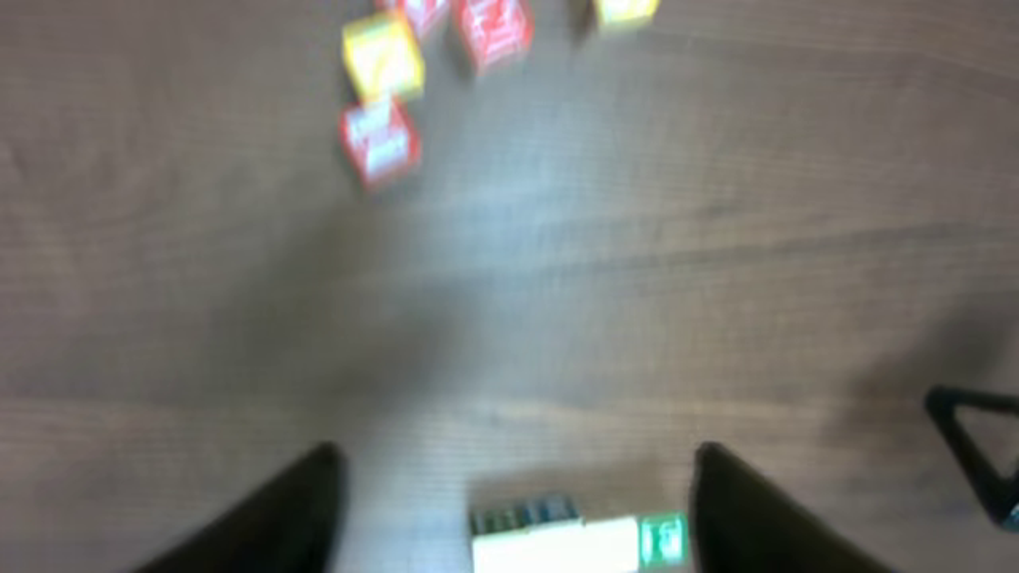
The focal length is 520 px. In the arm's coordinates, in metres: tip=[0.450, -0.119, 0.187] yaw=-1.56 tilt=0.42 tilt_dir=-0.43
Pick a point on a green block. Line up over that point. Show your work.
Green block: at (663, 527)
Spot straight below the gripper: (443, 320)
Gap right in the picture ~ 0.121 m
Gap up in the picture ~ -0.115 m
Picture right, in the arm's axes = (cos(yaw), sin(yaw)) = (cos(-1.56), sin(-1.56)) = (0.011, -1.000)
Picture up, in the arm's axes = (-sin(yaw), cos(yaw)) = (1.000, 0.011)
Move = gap right * picture right + gap up * picture up = 0.121 * (0.011, -1.000) + (-0.115) * (1.000, 0.011) = (-0.114, -0.122) m
New position = tip + move = (0.450, -0.119) + (-0.114, -0.122) = (0.336, -0.241) m
Length of the move = sqrt((-0.114)**2 + (-0.122)**2) = 0.167 m
Lined up before the move (within 0.02 m)? 0.167 >= 0.02, so no
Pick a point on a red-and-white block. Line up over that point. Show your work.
Red-and-white block: at (379, 140)
Spot straight below the gripper: (443, 320)
Gap right in the picture ~ -0.031 m
Gap up in the picture ~ 0.089 m
Picture right, in the arm's axes = (cos(yaw), sin(yaw)) = (cos(-1.56), sin(-1.56)) = (0.011, -1.000)
Picture up, in the arm's axes = (-sin(yaw), cos(yaw)) = (1.000, 0.011)
Move = gap right * picture right + gap up * picture up = -0.031 * (0.011, -1.000) + 0.089 * (1.000, 0.011) = (0.089, 0.032) m
New position = tip + move = (0.450, -0.119) + (0.089, 0.032) = (0.539, -0.087) m
Length of the move = sqrt(0.089**2 + 0.032**2) = 0.095 m
Lined up before the move (within 0.02 m)? 0.095 >= 0.02, so no
